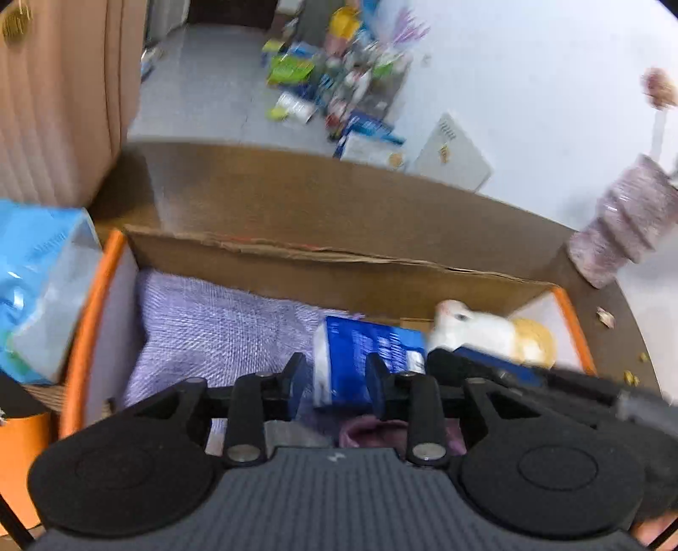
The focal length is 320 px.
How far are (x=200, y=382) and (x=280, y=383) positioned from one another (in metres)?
0.027

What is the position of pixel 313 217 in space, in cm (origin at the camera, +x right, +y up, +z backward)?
(-2.1, 5.7, -26.9)

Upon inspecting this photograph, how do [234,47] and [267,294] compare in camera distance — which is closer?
[267,294]

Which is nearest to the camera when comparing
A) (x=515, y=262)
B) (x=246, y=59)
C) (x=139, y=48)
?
(x=139, y=48)

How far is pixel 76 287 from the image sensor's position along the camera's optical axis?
139 millimetres

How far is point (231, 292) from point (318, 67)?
90.89 inches

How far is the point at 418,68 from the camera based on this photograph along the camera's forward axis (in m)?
1.290

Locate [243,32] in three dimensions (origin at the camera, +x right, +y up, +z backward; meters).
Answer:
(-1.133, 3.018, -2.805)

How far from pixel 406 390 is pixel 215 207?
0.691 feet

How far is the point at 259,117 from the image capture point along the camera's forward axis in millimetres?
1677

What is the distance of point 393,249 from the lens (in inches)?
11.01

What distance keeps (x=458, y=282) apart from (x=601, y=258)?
38.7 centimetres

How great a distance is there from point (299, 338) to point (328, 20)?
2615 mm

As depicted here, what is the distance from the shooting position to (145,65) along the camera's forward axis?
159.0 centimetres

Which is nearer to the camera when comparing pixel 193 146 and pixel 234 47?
pixel 193 146

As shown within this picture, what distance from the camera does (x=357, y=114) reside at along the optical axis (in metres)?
1.520

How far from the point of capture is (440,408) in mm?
78

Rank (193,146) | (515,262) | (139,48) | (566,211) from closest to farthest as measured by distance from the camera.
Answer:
1. (139,48)
2. (193,146)
3. (515,262)
4. (566,211)

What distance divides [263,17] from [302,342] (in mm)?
4262

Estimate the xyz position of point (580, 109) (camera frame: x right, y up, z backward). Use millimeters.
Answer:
(654, 469, -565)

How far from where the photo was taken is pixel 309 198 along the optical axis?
0.282m

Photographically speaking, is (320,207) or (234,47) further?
(234,47)

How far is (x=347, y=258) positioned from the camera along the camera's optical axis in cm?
16.9
